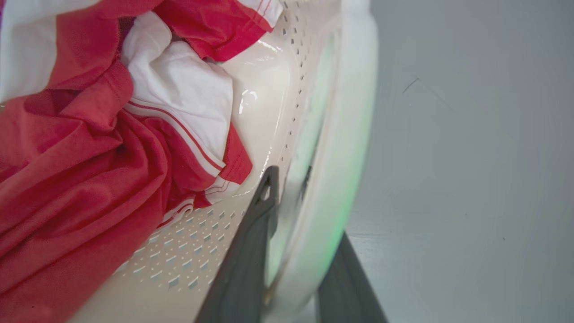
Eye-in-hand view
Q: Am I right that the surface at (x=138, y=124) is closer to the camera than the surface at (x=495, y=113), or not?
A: Yes.
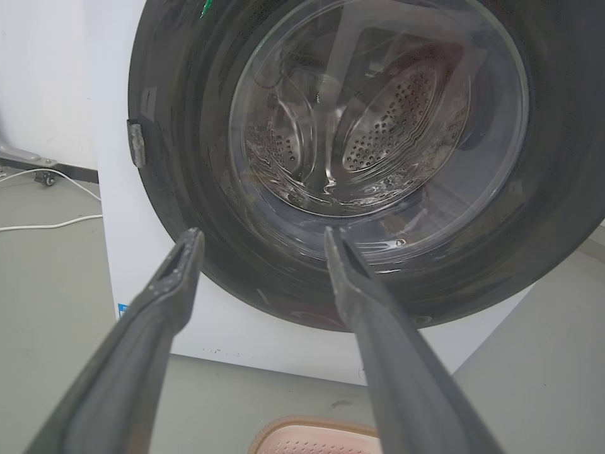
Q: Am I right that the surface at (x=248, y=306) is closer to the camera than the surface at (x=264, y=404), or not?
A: Yes.
